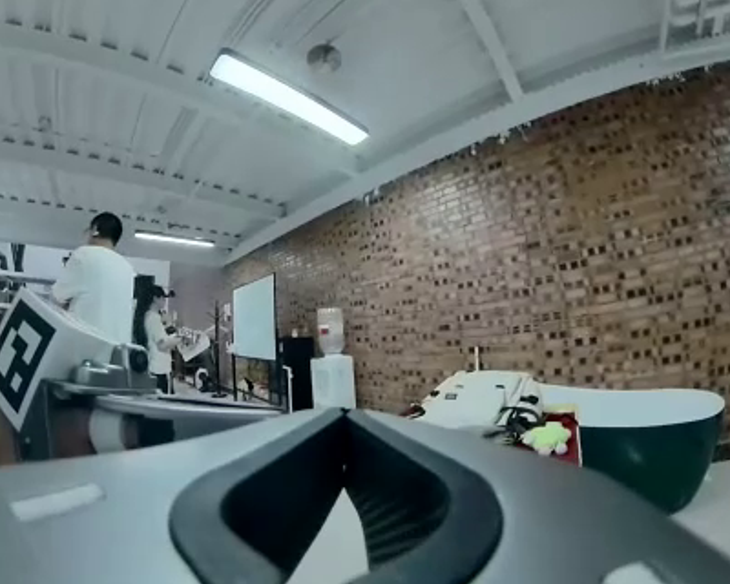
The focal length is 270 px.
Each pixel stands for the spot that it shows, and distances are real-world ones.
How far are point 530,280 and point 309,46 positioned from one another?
213.0 centimetres

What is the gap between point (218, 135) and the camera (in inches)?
83.33

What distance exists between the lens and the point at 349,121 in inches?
66.02

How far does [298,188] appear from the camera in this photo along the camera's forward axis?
3339 millimetres

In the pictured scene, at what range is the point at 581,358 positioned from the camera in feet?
4.792

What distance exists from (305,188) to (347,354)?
214.0 cm

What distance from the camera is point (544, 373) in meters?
1.605

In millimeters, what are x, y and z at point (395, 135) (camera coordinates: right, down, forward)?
(307, -1514, 2436)

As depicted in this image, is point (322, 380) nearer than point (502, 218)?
No

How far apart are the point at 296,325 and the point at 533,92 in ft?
10.997

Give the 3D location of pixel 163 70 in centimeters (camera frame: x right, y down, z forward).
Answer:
(-135.4, -149.4, 125.0)

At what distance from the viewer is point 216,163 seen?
252.6 cm

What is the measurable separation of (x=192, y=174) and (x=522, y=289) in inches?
135.01

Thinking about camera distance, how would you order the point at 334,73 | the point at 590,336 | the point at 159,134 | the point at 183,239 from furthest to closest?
the point at 183,239 > the point at 159,134 > the point at 334,73 > the point at 590,336

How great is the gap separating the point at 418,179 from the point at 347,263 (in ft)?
3.576

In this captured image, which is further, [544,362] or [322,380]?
[322,380]

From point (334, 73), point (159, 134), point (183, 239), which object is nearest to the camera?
point (334, 73)

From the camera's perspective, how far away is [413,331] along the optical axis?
89.64 inches

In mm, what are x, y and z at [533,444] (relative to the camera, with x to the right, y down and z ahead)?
(413, 374, 575)

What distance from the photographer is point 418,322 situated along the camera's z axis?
2.245 m

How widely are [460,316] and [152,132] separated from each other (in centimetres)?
309.9

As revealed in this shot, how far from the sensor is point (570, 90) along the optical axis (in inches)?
56.00

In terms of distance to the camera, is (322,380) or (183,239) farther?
(183,239)
